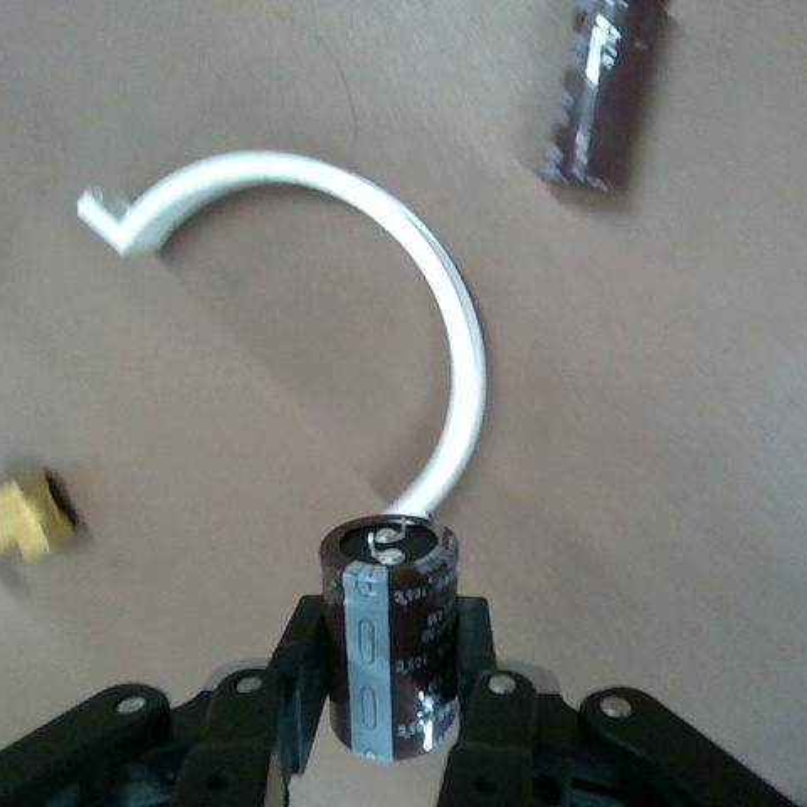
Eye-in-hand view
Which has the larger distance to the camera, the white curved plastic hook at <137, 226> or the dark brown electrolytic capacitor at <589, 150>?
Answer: The white curved plastic hook is further away.
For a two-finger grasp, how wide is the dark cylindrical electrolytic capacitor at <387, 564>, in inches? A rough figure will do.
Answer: About 1 in.
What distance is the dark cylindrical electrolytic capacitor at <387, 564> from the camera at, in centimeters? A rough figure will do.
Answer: The depth is 13 cm.
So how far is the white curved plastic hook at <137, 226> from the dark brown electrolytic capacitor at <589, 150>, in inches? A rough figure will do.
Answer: I get 7 in.
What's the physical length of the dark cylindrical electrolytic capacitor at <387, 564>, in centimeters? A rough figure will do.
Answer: Somewhere around 5 cm.
